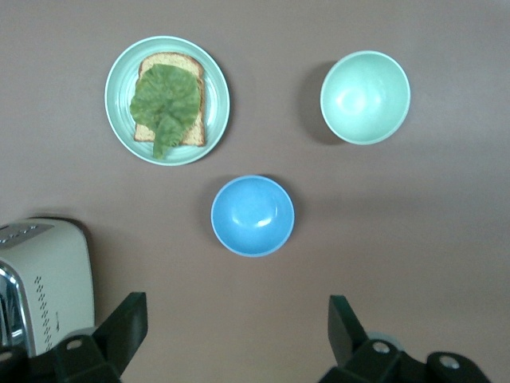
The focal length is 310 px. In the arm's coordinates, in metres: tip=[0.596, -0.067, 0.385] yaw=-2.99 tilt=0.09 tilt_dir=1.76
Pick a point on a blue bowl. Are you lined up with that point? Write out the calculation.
Blue bowl: at (252, 211)
Where the gripper would land: (250, 194)
Offset right in the picture ~ 0.002 m
Offset up in the picture ~ -0.031 m
Picture right, in the arm's axes = (cos(yaw), sin(yaw)) = (cos(-2.99), sin(-2.99)) = (-0.989, -0.151)
Picture up, in the arm's axes = (-sin(yaw), cos(yaw)) = (0.151, -0.989)
Move = offset right * picture right + offset up * picture up = 0.002 * (-0.989, -0.151) + (-0.031) * (0.151, -0.989) = (-0.007, 0.030) m
Goal = tip + move = (0.596, -0.067) + (-0.007, 0.030) = (0.589, -0.037) m
Length of the move = sqrt((-0.007)**2 + 0.030**2) = 0.031 m
Lined up (within 0.02 m)? 0.031 >= 0.02, so no
